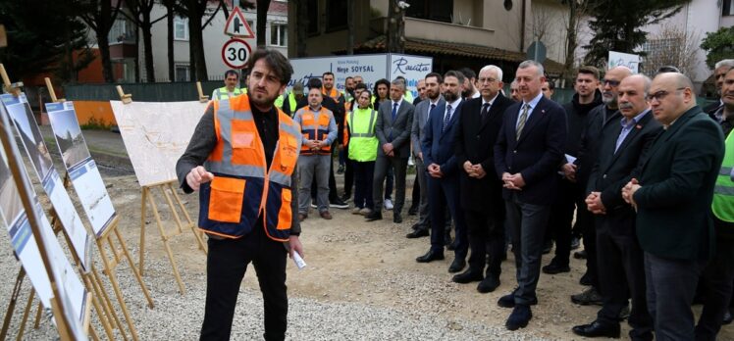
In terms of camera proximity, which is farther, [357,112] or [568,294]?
[357,112]

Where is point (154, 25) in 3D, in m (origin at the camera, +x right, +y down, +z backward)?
(-14.49, -9.87, -37.50)

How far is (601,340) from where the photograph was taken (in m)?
4.06

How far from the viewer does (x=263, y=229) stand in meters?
3.02

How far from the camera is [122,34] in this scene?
39812 millimetres

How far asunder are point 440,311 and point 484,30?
21.6 metres

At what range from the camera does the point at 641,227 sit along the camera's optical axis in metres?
3.33

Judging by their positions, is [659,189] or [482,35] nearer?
[659,189]

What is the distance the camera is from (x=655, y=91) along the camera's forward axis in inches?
127

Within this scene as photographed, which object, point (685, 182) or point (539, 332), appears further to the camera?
point (539, 332)

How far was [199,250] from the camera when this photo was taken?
6340mm

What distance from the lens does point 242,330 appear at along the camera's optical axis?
13.7 feet

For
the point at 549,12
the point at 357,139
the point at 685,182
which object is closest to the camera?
the point at 685,182

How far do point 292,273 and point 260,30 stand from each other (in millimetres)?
16943

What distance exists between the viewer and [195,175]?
2668 mm

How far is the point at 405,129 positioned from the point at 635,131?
4043mm

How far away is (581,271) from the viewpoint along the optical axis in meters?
5.68

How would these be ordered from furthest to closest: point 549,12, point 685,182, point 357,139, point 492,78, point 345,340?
point 549,12
point 357,139
point 492,78
point 345,340
point 685,182

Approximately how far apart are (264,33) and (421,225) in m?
16.2

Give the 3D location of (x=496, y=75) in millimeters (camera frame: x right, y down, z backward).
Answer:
(1141, -837, -4859)

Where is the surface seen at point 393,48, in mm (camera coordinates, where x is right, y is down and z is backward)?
(677, -3179, -14305)

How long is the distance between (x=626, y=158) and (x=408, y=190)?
19.7 ft

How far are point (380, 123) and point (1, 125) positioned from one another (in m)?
6.46
